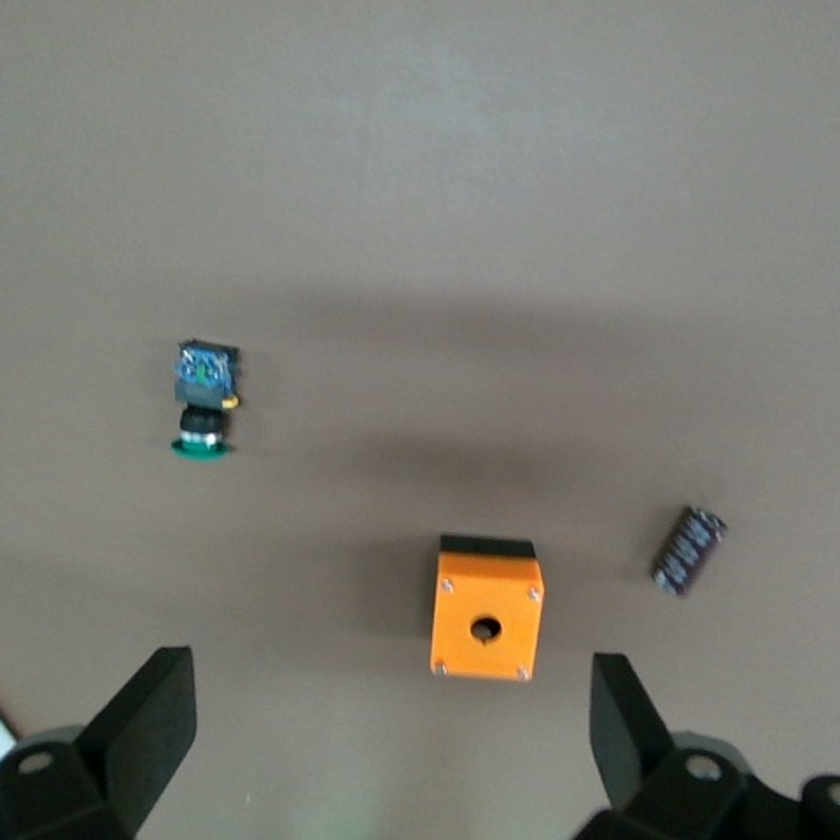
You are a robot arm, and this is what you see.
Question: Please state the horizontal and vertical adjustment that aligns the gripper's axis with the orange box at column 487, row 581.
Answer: 43 millimetres right, then 81 millimetres down

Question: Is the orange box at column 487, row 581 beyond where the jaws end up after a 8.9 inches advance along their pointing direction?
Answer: yes

